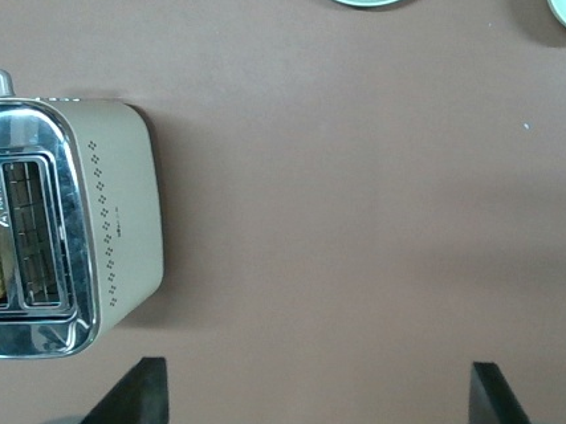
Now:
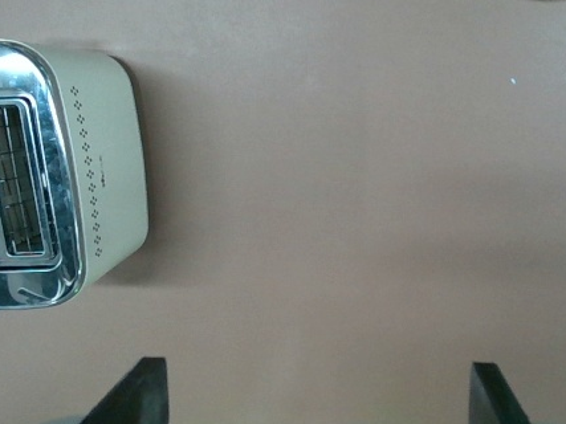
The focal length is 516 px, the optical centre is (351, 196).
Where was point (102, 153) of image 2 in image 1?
[118, 203]
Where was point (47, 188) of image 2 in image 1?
[63, 241]
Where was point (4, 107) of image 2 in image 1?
[25, 163]
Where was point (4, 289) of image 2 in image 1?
[22, 339]
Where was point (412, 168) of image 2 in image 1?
[425, 214]
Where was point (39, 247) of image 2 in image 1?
[55, 297]
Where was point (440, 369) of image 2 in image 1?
[455, 415]
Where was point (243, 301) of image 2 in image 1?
[256, 345]
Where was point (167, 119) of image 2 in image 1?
[183, 166]
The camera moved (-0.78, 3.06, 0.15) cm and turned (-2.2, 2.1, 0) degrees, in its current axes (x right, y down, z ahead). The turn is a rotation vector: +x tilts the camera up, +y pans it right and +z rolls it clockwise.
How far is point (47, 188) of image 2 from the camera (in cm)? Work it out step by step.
In image 1: (63, 241)
Lens distortion: small
Without the rotation = (63, 241) rotated by (2.2, -2.1, 0) degrees = (38, 222)
Shift in y = 222 - 188 = 34 px
Pixels from centre = 222 - 196 = 26 px
Depth = (focal length * move down - pixels from centre * move ahead) / shift = (516 * 3.06 - 26 * 0.15) / 34 = (1578.96 - 3.9) / 34 = 1575.06 / 34 = 46.3 cm
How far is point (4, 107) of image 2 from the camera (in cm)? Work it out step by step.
In image 1: (25, 163)
Lens distortion: small
Without the rotation = (25, 163) rotated by (2.2, -2.1, 0) degrees = (-3, 142)
Shift in y = 142 - 107 = 35 px
Pixels from centre = 142 - 196 = -54 px
Depth = (focal length * move down - pixels from centre * move ahead) / shift = (516 * 3.06 - (-54) * 0.15) / 35 = (1578.96 - (-8.1)) / 35 = 1587.06 / 35 = 45.3 cm
